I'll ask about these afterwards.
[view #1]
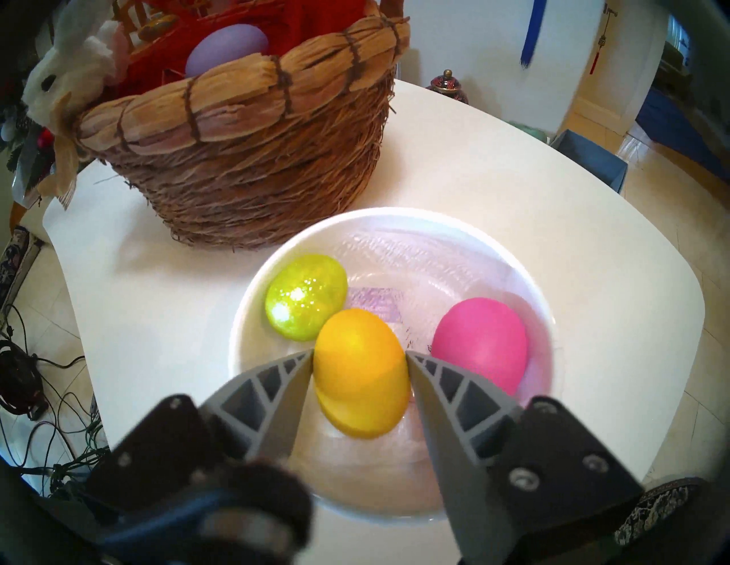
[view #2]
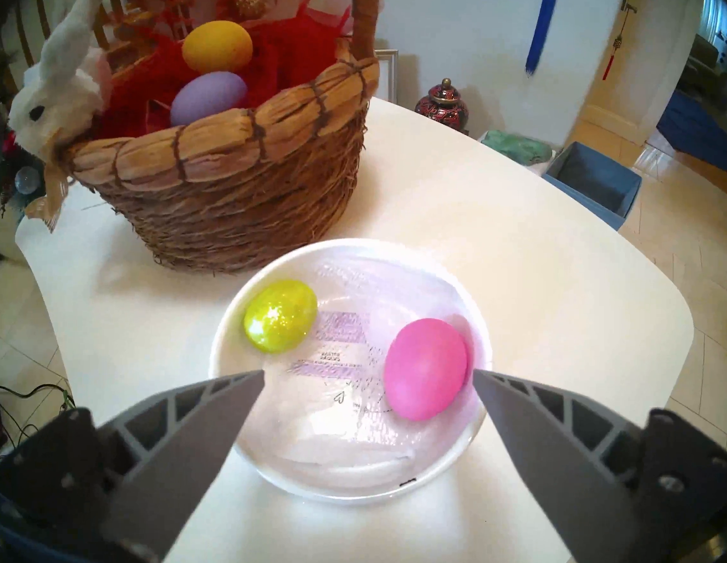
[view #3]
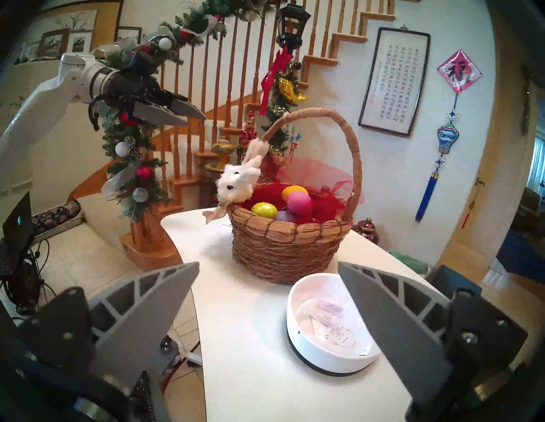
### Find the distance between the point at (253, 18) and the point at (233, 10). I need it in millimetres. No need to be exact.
142

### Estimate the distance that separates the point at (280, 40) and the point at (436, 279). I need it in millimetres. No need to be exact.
1893

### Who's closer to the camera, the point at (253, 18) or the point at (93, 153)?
point at (253, 18)

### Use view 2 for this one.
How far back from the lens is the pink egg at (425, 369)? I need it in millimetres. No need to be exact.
143

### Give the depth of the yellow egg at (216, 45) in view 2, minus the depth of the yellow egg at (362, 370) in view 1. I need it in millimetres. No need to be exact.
83

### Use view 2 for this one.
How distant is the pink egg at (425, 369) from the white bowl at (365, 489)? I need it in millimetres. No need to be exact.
57

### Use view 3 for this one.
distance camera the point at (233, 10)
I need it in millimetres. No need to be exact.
1075

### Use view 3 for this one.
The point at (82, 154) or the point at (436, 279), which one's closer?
point at (436, 279)

